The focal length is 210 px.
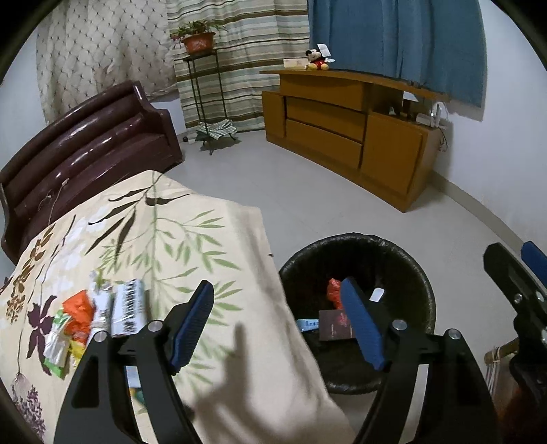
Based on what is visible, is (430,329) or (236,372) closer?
(236,372)

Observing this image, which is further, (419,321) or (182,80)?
(182,80)

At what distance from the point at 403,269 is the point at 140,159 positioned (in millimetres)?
1786

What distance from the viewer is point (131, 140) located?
4.781ft

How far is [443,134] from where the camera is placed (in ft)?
2.666

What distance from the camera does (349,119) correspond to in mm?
1012

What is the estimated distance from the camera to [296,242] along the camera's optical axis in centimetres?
97.7

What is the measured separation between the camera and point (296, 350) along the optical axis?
140 millimetres

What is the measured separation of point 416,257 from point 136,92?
2632 millimetres

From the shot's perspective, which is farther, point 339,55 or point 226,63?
point 226,63

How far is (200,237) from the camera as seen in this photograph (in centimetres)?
20.8

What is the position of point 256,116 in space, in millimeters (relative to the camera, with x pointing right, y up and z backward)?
(-211, 1173, -1937)

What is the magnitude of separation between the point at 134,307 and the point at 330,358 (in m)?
0.265

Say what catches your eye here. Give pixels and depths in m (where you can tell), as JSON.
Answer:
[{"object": "plant stand", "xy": [200, 56]}, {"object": "leaf-patterned tablecloth", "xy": [191, 239], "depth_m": 0.207}, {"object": "black trash bin", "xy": [421, 275], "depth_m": 0.257}, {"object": "dark cigarette box", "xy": [333, 324], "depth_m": 0.318}, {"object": "wooden cabinet", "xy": [349, 137], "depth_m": 1.092}, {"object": "dark red sofa", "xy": [85, 143]}]

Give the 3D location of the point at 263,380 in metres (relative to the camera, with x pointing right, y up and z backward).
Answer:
(-0.009, -0.100, -0.113)

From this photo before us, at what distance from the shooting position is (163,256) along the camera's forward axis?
19.6cm

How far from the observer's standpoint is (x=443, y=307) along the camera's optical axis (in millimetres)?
633

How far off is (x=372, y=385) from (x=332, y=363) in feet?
0.246
